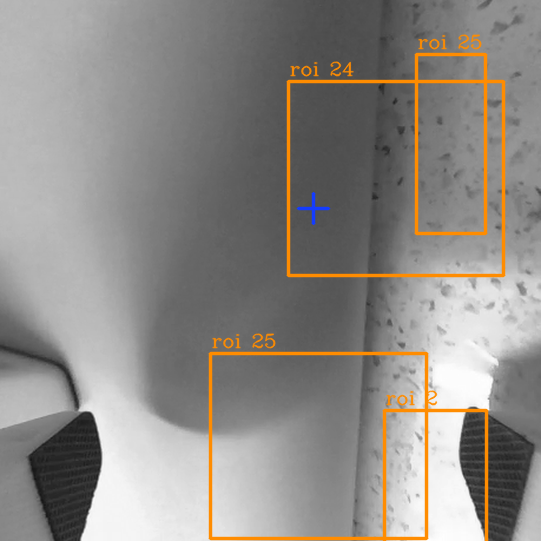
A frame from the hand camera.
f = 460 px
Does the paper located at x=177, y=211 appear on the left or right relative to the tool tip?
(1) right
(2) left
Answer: 2
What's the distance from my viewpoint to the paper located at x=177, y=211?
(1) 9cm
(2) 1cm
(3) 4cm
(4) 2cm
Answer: 1
